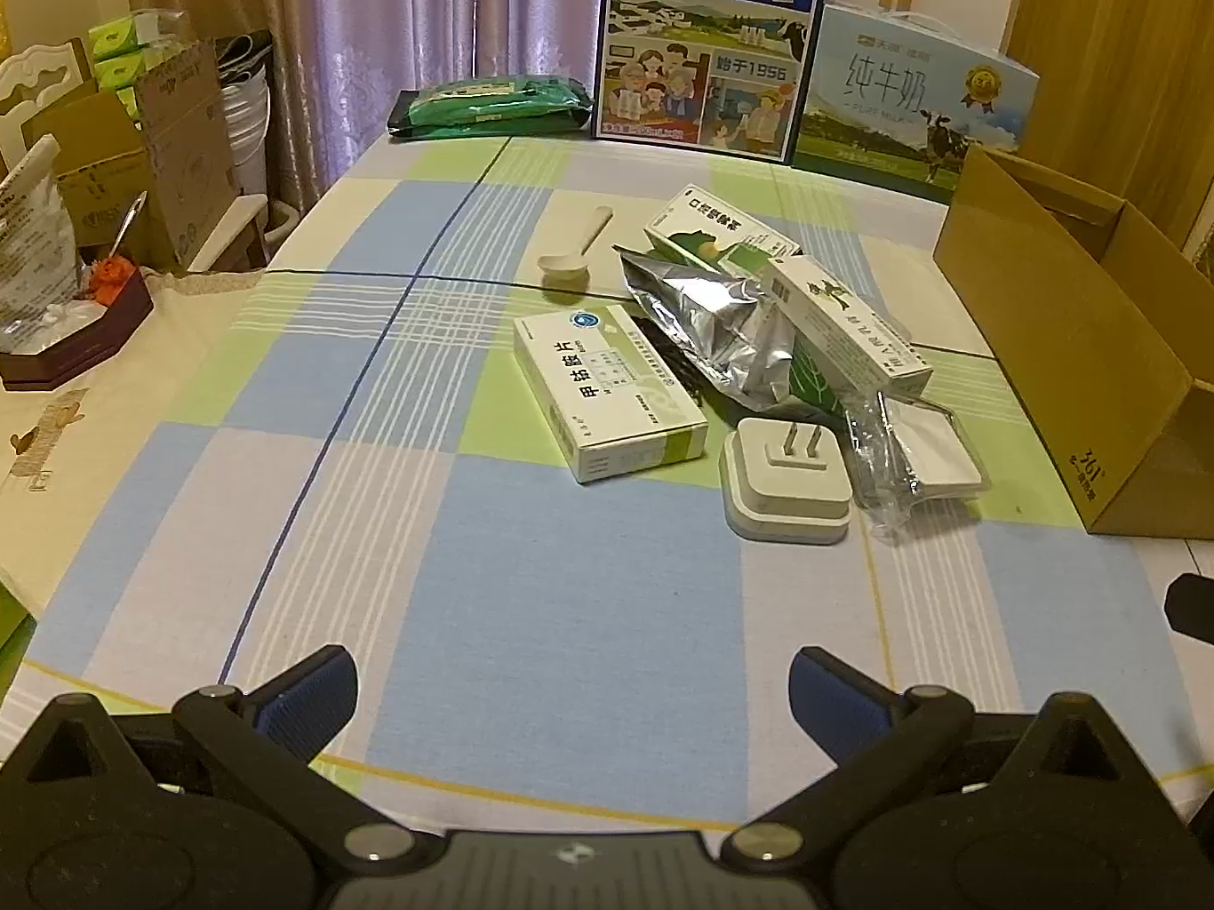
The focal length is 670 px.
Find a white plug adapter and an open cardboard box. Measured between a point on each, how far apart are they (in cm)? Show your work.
White plug adapter: at (788, 477), depth ≈ 31.2 cm
Open cardboard box: at (1113, 348), depth ≈ 30.6 cm
Gap across the image ≈ 24.6 cm
Depth gap = 31.2 - 30.6 = 0.6 cm
Total distance = sqrt(gap across the image^2 + depth gap^2) = sqrt(24.6^2 + 0.6^2) = 24.6 cm
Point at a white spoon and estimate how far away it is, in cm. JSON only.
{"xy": [565, 267], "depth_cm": 44.6}
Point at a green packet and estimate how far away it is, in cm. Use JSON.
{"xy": [491, 105], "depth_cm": 62.5}
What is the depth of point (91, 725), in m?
0.07
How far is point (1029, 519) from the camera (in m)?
0.34
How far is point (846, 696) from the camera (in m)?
0.11
